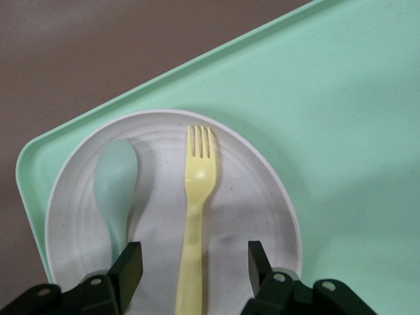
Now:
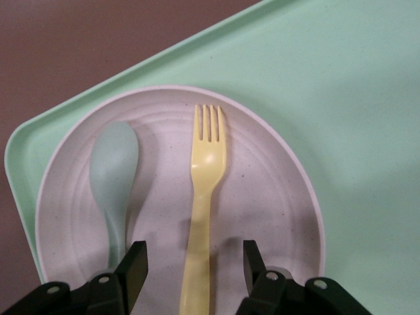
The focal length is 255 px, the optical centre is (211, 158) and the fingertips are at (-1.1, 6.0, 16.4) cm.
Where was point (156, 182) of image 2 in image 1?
[154, 194]
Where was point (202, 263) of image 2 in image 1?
[195, 265]
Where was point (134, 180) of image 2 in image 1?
[134, 192]
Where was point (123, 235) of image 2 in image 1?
[124, 242]
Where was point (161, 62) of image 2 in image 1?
[158, 85]
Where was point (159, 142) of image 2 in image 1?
[156, 157]
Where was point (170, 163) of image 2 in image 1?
[167, 176]
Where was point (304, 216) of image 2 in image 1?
[284, 224]
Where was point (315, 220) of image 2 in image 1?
[293, 228]
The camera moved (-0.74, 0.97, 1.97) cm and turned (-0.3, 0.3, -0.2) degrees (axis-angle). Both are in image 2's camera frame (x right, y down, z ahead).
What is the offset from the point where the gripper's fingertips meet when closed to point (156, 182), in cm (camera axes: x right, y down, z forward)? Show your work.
Same point in image 1: (154, 194)
Lens distortion: small
Without the rotation = (154, 194) rotated by (0.3, -0.3, 0.2) degrees = (153, 192)
Shift in y = 192 - 182 = 10 px
Pixels from centre = 192 - 158 = 34 px
Depth = (focal length * move down - pixels from centre * move ahead) / shift = (255 * 0.97 - 34 * 1.97) / 10 = (247.35 - 66.98) / 10 = 180.37 / 10 = 18.0 cm
Right of the camera = (x - centre x) * depth / focal length = (156 - 211) * 18.0 / 255 = -3.9 cm
Down from the camera = (y - centre y) * depth / focal length = (182 - 158) * 18.0 / 255 = 1.7 cm
Offset = (right, down, depth) - fingertips = (-3.9, 1.7, 18.0) - (-1.1, 6.0, 16.4) = (-2.8, -4.3, 1.6) cm
Between the fingers? no
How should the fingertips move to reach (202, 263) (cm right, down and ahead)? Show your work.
Same point in image 1: (195, 265)
Lens distortion: small
Without the rotation = (195, 265) rotated by (0.3, -0.3, 0.2) degrees = (193, 263)
Shift in x = 193 - 202 = -9 px, too small to triangulate
Estimated depth ≈ 16.8 cm
Right of the camera = (x - centre x) * depth / focal length = (202 - 211) * 16.8 / 255 = -0.6 cm
Down from the camera = (y - centre y) * depth / focal length = (263 - 158) * 16.8 / 255 = 6.9 cm
Offset = (right, down, depth) - fingertips = (-0.6, 6.9, 16.8) - (-1.1, 6.0, 16.4) = (0.5, 0.9, 0.4) cm
Between the fingers? maybe
